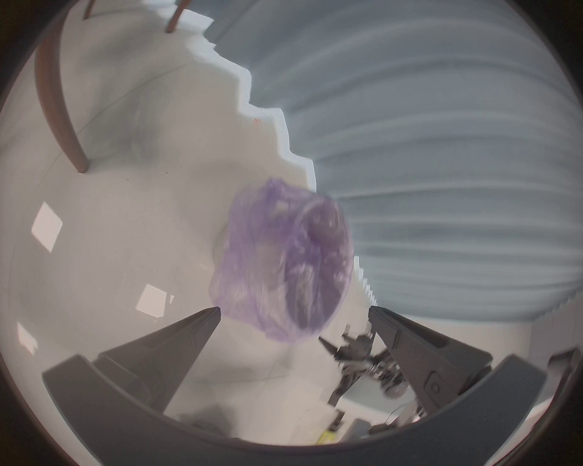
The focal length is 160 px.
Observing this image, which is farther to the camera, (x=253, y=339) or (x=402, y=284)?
(x=402, y=284)

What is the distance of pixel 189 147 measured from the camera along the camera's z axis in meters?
0.28

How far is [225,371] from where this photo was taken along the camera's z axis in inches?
13.15

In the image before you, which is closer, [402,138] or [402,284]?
[402,138]

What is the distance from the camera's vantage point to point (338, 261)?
0.32 m

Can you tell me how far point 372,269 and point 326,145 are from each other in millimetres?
962

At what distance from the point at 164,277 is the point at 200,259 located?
3.35 inches

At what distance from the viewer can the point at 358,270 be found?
1.12 m

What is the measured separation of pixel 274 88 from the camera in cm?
30.3

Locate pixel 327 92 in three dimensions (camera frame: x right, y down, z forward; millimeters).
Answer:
(104, -395, 343)

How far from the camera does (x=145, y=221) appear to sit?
22.7cm

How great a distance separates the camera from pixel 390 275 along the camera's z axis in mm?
1020

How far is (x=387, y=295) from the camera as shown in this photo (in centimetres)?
136.9

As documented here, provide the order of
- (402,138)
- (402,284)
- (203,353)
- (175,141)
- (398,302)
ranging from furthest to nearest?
(398,302)
(402,284)
(402,138)
(203,353)
(175,141)

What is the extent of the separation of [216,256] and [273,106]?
45.9cm

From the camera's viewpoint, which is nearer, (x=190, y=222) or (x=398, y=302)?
(x=190, y=222)

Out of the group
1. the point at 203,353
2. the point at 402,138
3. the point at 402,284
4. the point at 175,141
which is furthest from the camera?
the point at 402,284

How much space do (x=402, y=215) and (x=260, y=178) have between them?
0.52 m

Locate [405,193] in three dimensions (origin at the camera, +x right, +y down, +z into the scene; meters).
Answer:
(0.425, -0.147, 0.495)

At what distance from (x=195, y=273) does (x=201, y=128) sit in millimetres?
328

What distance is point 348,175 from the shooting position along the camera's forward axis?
20.17 inches

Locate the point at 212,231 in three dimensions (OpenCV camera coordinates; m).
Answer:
(-0.178, -0.003, 0.334)

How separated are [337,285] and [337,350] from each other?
0.22 meters
